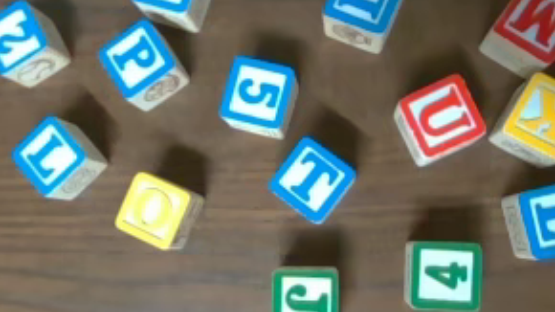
Seen through the back of a slide of this image, which side holds the yellow cube at (161, 209), right or left?
A: right
B: left
-> A: right
If the centre marker had to be moved to sit on the yellow cube at (161, 209), should the marker go right or left?
A: right
B: left
-> B: left
